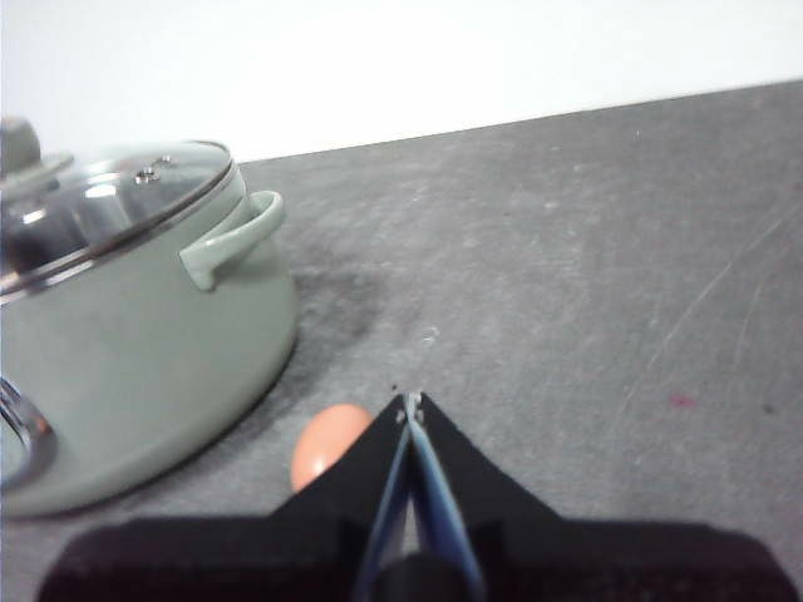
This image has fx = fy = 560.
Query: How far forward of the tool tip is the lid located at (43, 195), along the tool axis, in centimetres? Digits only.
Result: 21.9
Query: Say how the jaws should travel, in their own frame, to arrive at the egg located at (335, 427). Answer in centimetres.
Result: 3.7 to the left, then 8.5 down, then 11.9 forward
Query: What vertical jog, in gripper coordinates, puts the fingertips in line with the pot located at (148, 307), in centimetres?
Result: 3.3 down
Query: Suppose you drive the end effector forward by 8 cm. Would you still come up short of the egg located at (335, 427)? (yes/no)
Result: yes
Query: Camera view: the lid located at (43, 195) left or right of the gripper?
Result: left
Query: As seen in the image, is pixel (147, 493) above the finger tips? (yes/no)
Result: no
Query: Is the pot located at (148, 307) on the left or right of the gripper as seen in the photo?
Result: left
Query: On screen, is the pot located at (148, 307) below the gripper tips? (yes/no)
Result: no
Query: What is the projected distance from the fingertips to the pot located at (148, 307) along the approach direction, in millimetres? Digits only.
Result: 145
